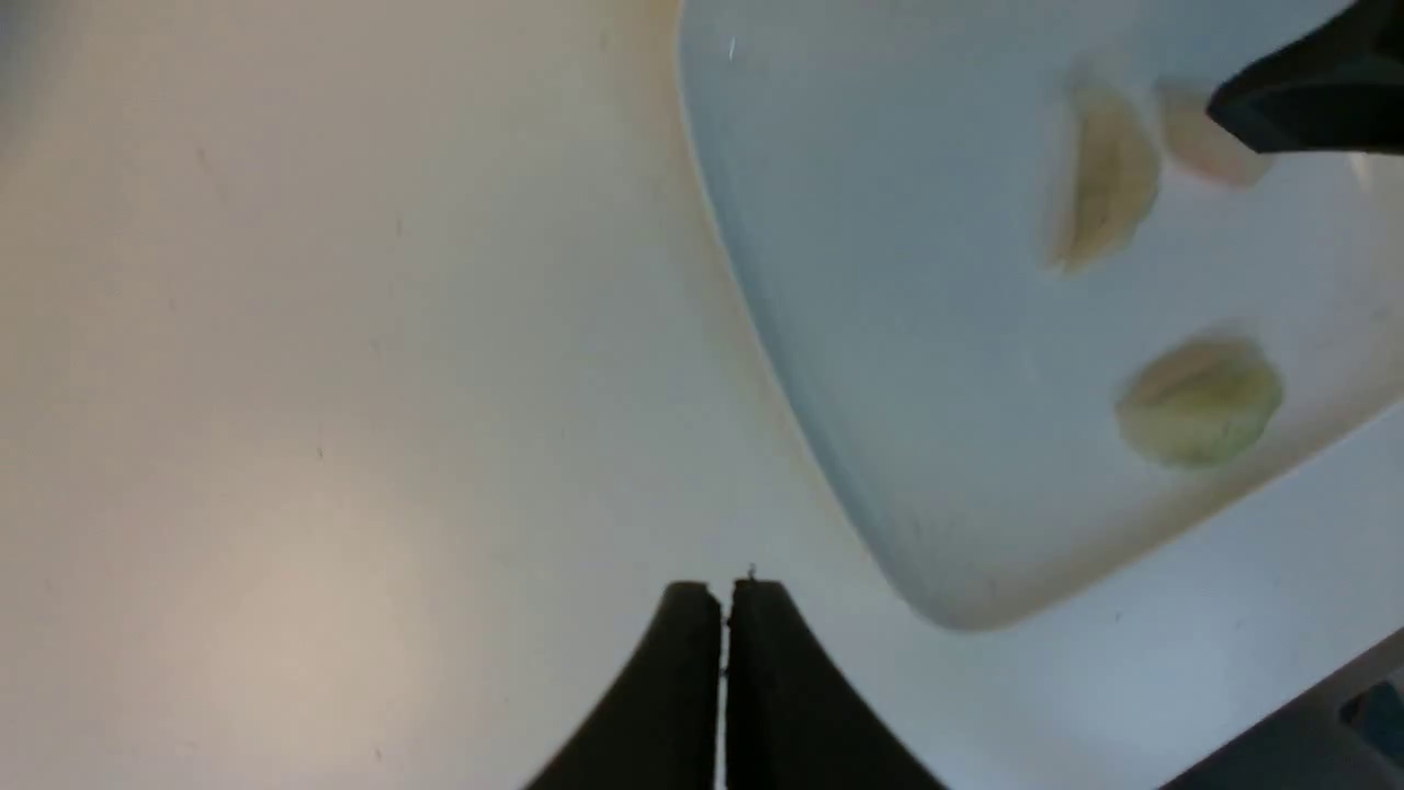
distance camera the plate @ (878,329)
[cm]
Around 33.3 cm.
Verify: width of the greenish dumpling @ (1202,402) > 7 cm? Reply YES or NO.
NO.
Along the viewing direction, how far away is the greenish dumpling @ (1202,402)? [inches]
The greenish dumpling @ (1202,402) sits about 13.4 in away.
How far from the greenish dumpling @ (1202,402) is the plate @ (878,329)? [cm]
Close to 11.5 cm.
